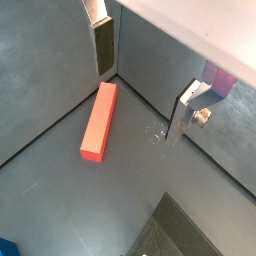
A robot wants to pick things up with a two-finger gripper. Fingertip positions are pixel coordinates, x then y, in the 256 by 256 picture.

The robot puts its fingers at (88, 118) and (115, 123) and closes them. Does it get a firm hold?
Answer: Yes

